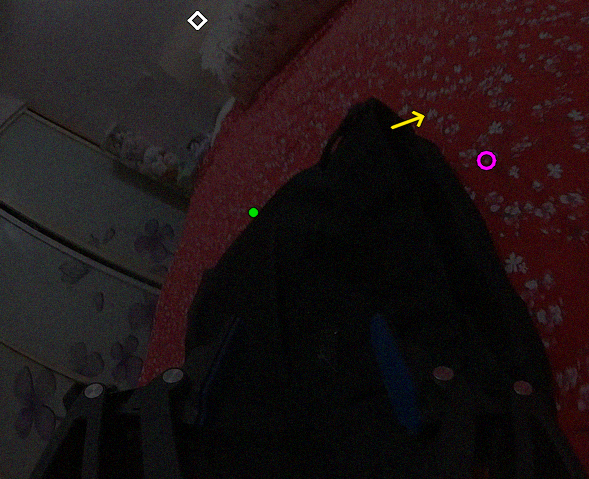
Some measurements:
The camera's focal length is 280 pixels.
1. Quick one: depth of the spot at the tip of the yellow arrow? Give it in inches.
7.7 in or so.
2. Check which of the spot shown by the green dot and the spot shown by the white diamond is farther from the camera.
I think the spot shown by the white diamond.
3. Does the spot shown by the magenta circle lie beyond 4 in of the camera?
Yes.
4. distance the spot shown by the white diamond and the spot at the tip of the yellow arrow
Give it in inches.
Straight line: 65.9 in.
